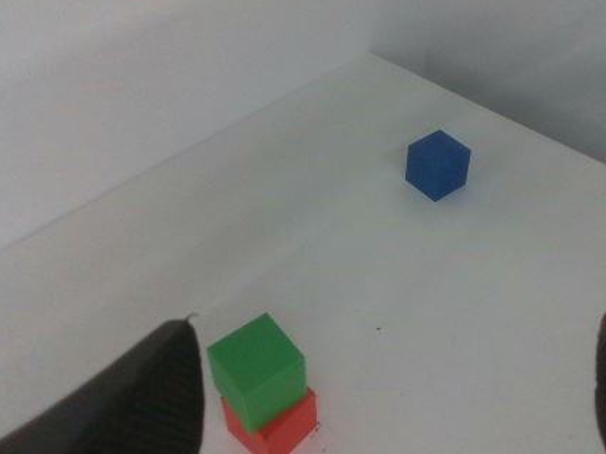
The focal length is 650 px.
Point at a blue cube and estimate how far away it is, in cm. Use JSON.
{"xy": [439, 155], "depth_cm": 69.7}
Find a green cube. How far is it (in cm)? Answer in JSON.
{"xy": [257, 363], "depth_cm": 44.9}
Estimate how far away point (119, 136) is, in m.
0.70
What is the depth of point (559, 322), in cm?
60.2
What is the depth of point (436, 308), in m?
0.61
